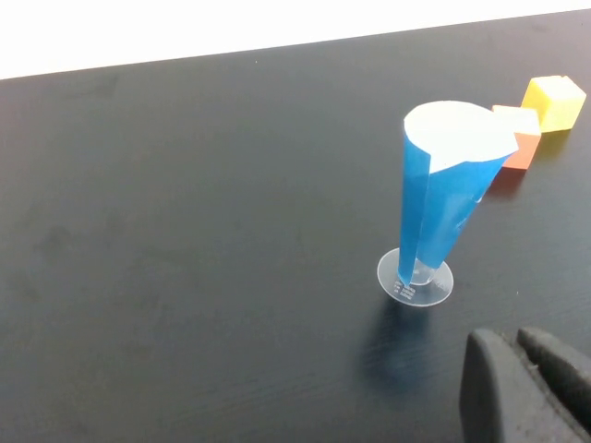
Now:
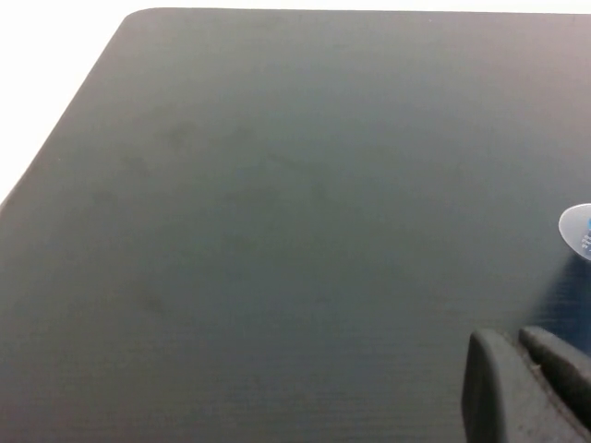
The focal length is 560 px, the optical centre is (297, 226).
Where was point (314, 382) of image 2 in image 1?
out of view
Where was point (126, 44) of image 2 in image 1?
out of view
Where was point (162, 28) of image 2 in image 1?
[2, 107]
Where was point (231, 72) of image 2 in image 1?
[85, 155]
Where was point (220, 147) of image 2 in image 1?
[96, 250]
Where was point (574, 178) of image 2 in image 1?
[385, 224]
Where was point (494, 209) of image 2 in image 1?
[330, 269]
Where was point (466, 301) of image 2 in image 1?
[319, 362]
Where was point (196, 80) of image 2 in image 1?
[53, 172]
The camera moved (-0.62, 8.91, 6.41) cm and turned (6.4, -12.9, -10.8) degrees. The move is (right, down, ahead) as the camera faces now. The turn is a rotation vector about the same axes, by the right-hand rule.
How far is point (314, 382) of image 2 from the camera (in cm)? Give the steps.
Same point in image 1: out of view, so can't triangulate
Depth ≈ 20.6 cm
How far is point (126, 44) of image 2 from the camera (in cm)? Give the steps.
Same point in image 1: out of view, so can't triangulate
Depth ≈ 45.5 cm
